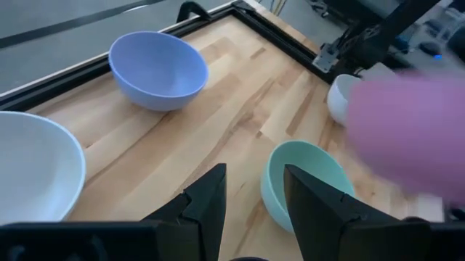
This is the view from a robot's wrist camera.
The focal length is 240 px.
Which side should I shove the blue bowl at (158, 66) from, right or left, so it slides out of the frame across the more distant side edge?
left

In standard image coordinates, is the x value of the blue bowl at (158, 66) less than half the image width?
yes

